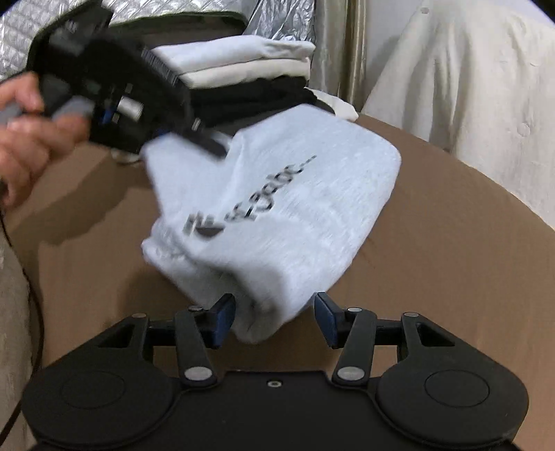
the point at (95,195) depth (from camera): 11.5 in
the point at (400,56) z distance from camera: 24.7 in
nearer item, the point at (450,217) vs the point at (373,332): The point at (373,332)
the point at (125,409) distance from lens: 1.5 in
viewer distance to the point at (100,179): 12.7 in
